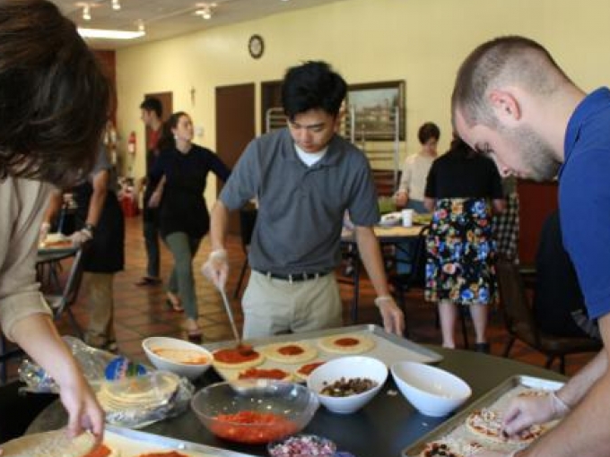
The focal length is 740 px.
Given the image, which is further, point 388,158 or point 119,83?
point 119,83

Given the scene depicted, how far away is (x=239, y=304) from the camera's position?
5911mm

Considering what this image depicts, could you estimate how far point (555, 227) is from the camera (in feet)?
11.0

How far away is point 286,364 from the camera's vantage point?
210cm

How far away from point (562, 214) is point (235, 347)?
127 cm

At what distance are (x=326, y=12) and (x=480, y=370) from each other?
268 inches

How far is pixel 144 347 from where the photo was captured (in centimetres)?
196

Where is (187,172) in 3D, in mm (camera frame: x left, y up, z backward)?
(825, 395, -5142)

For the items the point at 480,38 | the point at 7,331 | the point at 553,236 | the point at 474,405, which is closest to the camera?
the point at 7,331

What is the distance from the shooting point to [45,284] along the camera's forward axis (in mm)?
6160

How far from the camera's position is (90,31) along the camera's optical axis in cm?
993

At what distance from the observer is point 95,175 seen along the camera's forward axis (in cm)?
425

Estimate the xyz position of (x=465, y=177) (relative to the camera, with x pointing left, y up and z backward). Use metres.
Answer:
(-0.98, 0.31, -4.62)

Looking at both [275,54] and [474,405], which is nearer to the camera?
[474,405]

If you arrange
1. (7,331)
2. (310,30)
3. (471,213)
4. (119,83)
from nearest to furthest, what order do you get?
(7,331), (471,213), (310,30), (119,83)

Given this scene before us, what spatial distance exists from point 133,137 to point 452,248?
339 inches

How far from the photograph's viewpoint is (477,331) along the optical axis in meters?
4.56

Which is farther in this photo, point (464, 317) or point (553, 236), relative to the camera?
point (464, 317)

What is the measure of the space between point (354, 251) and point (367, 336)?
2.81 meters

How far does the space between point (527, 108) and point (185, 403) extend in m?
0.99

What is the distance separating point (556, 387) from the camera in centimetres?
187

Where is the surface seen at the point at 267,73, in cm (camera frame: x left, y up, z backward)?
(46, 191, -906)

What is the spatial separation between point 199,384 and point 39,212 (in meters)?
0.71
